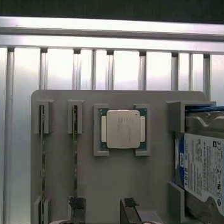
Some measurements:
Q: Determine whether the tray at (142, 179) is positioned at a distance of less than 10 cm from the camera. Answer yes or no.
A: no
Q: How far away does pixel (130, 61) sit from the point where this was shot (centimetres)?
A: roughly 30.4 cm
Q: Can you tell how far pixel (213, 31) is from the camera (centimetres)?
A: roughly 31.6 cm
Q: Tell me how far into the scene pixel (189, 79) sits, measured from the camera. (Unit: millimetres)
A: roughly 313 mm
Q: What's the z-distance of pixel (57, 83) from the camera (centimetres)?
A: roughly 29.2 cm
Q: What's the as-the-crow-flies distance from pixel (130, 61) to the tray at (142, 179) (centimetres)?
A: roughly 14.1 cm
